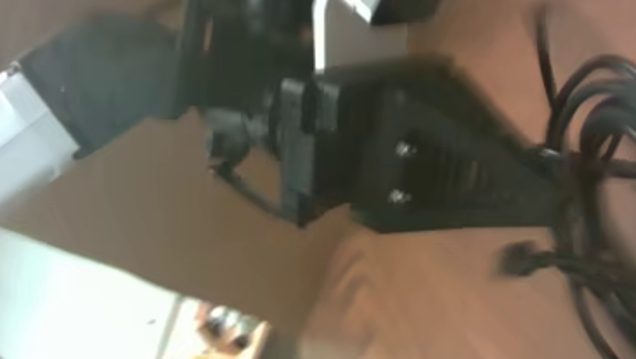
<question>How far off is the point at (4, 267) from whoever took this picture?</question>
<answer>Roughly 96.8 in.</answer>
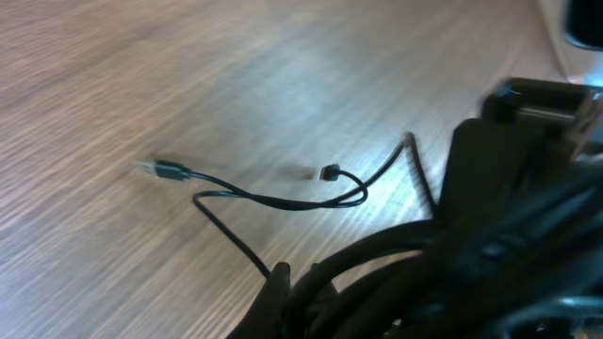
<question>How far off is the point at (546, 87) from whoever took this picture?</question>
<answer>Roughly 3.5 in.</answer>
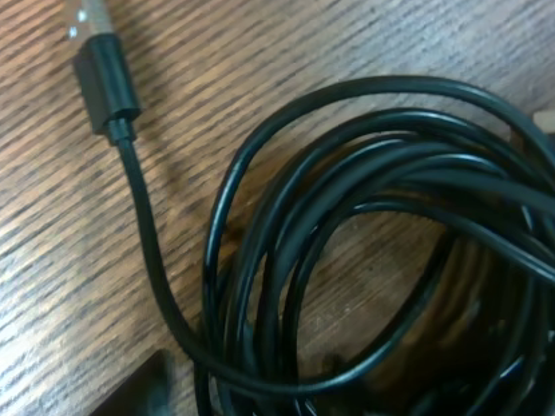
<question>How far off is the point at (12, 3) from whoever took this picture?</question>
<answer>Roughly 3.6 in.</answer>
